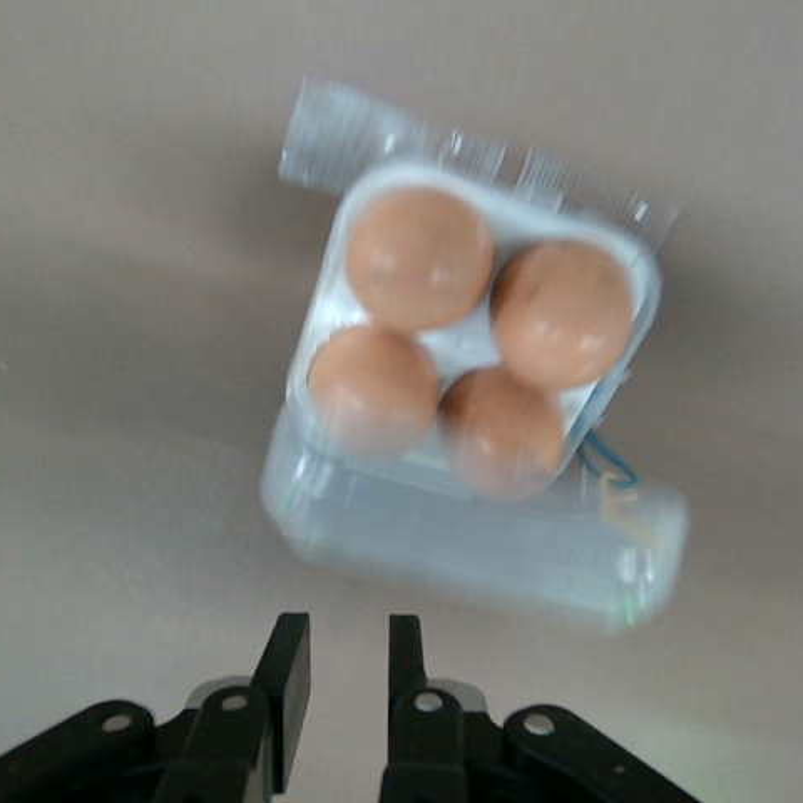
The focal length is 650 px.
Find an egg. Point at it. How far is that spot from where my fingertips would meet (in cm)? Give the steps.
Where the fingertips would meet: at (347, 653), depth ≈ 16.4 cm
Egg: at (419, 246), depth ≈ 17.8 cm
Ahead = object depth - fingertip depth = 17.8 - 16.4 = 1.4 cm
Right of the fingertips ≈ 1.9 cm
Down from the fingertips ≈ -10.7 cm
Distance = √(ahead² + right² + down²) = √(1.4² + 1.9² + (-10.7)²) = 11.0 cm
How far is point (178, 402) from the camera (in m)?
0.26
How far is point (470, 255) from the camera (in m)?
0.18
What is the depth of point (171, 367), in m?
0.25
